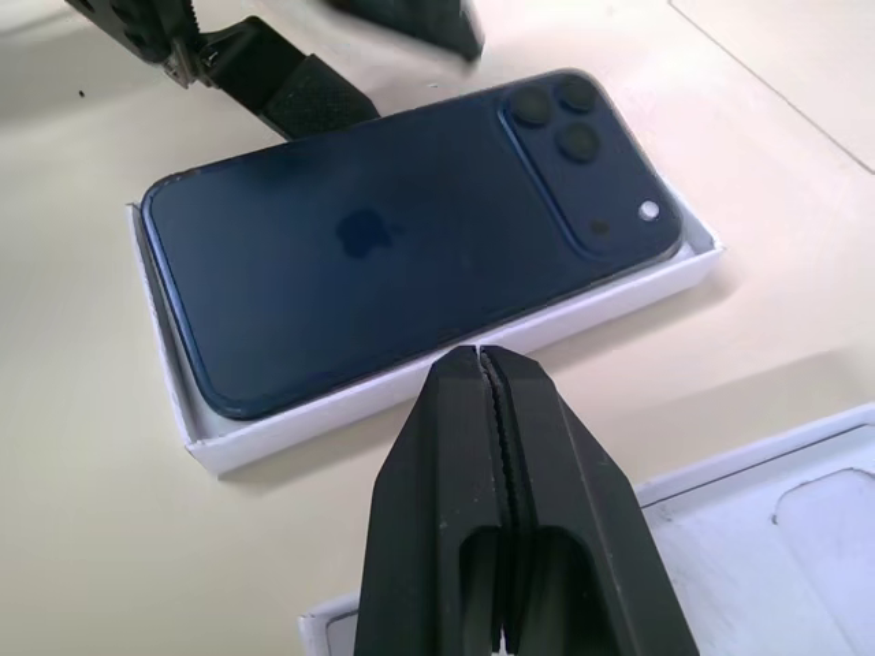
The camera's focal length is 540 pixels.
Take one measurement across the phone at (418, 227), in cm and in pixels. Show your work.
Real size ≈ 15.9 cm
Edges: (172, 311), (641, 152)
Size in pixels = √((641 - 172)² + (311 - 152)²) = 495 px
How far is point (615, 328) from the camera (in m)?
0.18
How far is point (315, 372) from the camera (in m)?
0.14
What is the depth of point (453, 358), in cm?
8.9
